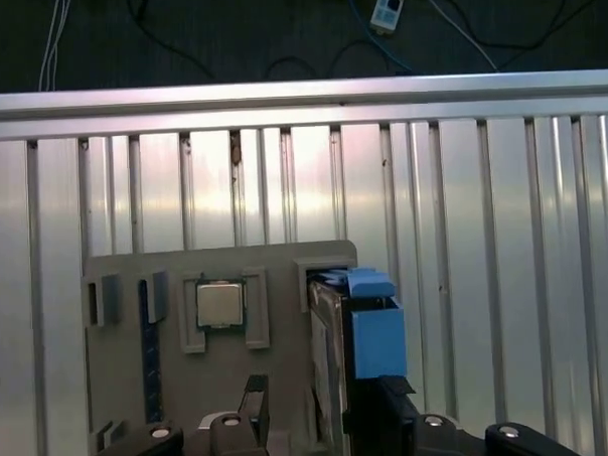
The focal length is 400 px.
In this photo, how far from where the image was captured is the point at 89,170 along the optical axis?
1.032 feet

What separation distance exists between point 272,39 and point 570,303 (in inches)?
43.42

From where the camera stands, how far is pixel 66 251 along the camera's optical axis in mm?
305

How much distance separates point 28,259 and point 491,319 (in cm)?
36.8

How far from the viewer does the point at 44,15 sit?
3.824ft

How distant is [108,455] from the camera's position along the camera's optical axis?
0.311 feet

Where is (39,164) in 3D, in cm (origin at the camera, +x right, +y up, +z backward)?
(-20.8, 5.0, -30.8)

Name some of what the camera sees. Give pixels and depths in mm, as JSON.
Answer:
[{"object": "upright disk", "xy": [368, 333], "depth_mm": 143}]

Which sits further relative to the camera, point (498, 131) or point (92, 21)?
point (92, 21)

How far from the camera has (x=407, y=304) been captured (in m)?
0.314

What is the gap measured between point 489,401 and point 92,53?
131.8 centimetres

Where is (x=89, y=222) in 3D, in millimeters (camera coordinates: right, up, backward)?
(-170, 4, -311)

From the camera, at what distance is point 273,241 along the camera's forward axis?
31.2 cm

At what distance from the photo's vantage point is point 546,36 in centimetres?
122.4

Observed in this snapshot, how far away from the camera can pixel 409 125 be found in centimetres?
32.6

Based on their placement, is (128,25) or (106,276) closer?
(106,276)

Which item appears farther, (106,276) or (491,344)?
(491,344)

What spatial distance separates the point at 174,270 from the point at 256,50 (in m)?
1.040
